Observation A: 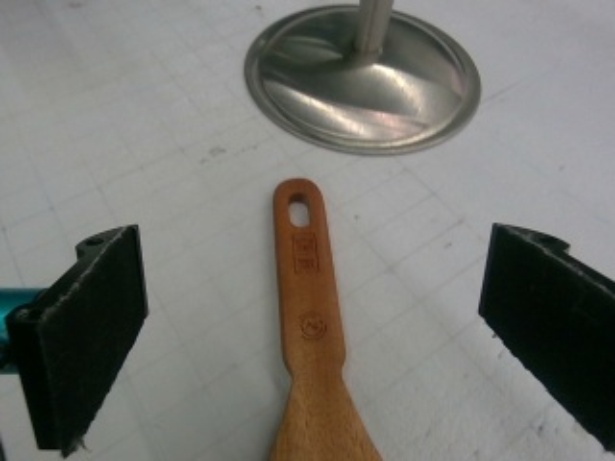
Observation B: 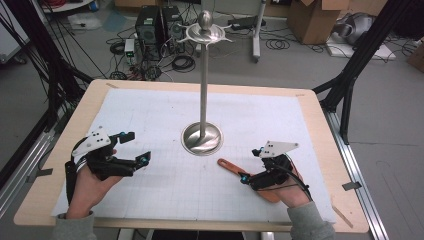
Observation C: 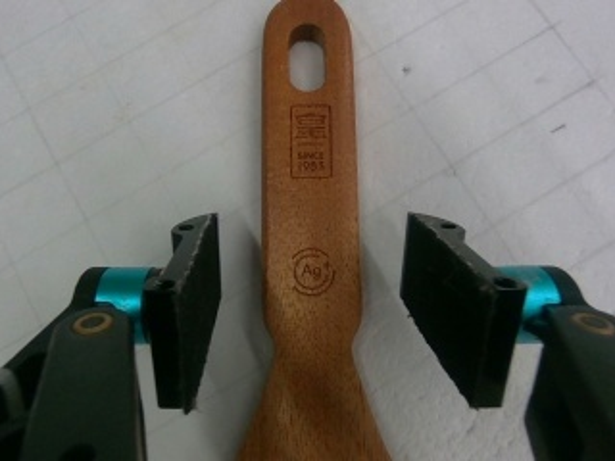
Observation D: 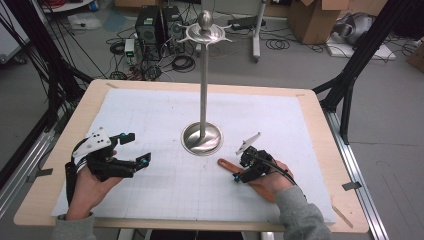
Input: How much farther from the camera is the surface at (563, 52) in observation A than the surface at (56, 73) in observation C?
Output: 182 mm
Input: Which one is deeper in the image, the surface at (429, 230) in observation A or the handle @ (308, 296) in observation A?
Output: the surface at (429, 230) in observation A
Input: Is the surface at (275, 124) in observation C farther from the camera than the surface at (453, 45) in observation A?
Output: no
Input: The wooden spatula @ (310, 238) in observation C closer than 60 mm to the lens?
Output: no
